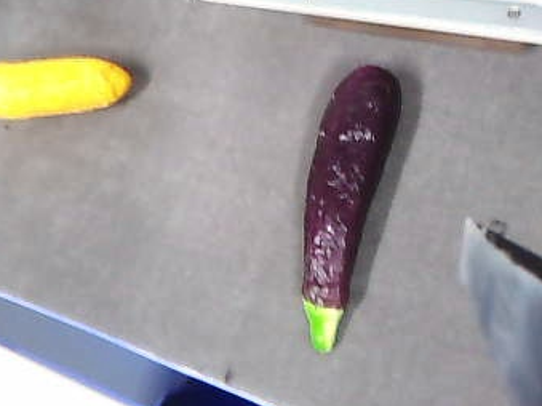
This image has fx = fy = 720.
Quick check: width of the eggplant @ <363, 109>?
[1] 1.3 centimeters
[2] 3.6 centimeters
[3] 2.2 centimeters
2
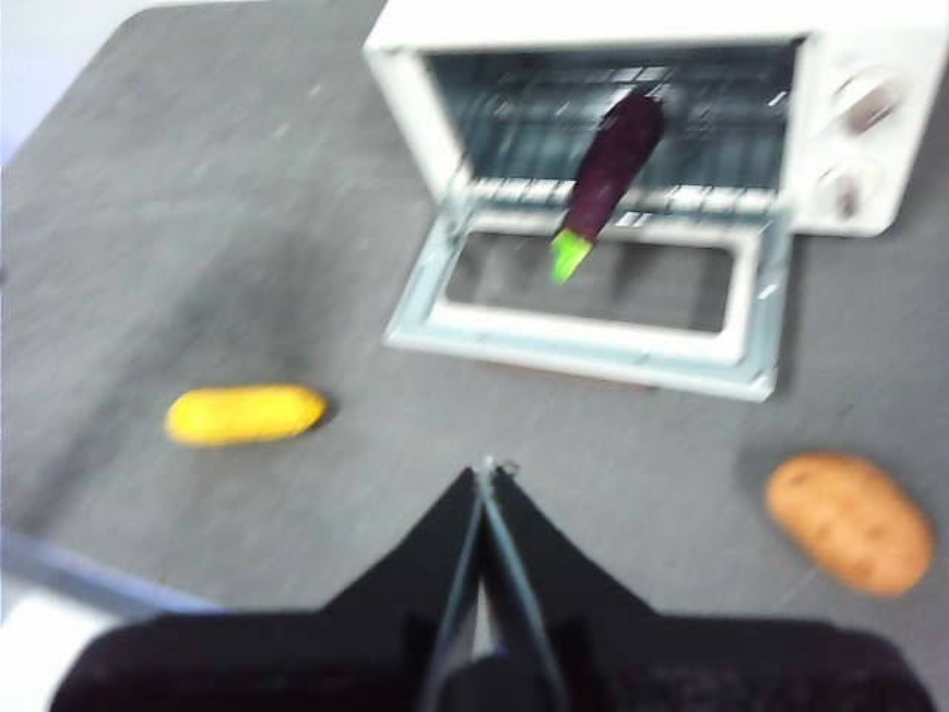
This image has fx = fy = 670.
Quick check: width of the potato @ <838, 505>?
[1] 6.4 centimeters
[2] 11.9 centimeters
1
